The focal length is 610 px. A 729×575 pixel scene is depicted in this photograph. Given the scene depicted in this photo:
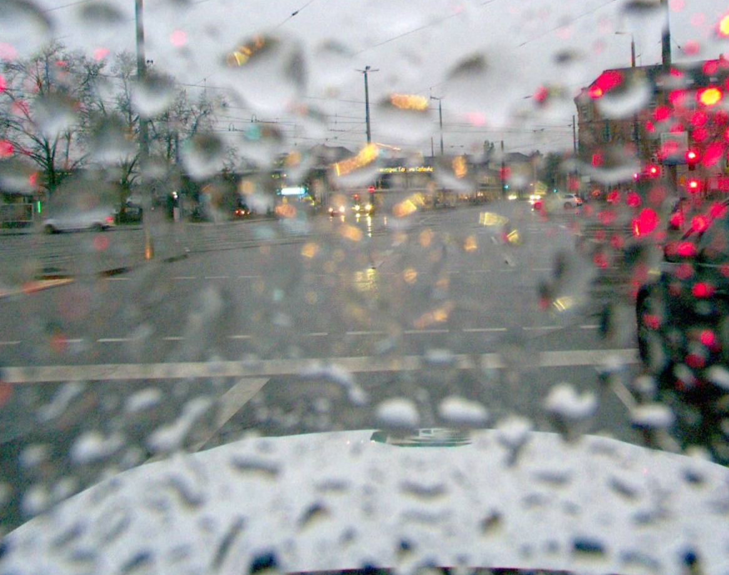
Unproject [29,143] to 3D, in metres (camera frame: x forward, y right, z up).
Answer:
(10.10, -5.42, 2.35)

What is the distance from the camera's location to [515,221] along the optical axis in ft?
99.1

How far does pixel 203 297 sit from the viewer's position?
10211 mm

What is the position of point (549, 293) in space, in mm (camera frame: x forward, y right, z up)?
(9732, 3010, -89)

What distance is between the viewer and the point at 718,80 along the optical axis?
9.10 meters

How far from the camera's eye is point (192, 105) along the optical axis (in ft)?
261

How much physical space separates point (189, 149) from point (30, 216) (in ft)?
67.2

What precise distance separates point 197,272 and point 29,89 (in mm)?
5375

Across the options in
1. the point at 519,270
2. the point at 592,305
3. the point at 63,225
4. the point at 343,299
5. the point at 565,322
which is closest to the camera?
the point at 565,322

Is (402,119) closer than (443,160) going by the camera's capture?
Yes

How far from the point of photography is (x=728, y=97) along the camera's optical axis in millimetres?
9086

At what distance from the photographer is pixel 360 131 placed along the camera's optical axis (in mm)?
55576

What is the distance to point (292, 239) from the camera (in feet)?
78.3

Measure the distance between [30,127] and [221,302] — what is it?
4.31 metres

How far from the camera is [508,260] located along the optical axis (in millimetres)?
14543

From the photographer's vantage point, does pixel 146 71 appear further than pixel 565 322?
Yes

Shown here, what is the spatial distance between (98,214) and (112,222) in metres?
1.07

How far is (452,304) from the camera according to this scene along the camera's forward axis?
8.87 m

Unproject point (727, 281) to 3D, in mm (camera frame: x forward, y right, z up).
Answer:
(3663, 2277, 34)

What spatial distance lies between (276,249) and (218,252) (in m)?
1.81

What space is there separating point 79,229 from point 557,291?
40.9 m

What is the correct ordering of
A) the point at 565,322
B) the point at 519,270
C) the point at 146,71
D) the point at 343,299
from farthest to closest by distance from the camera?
1. the point at 146,71
2. the point at 519,270
3. the point at 343,299
4. the point at 565,322

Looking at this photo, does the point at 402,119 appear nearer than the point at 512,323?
No
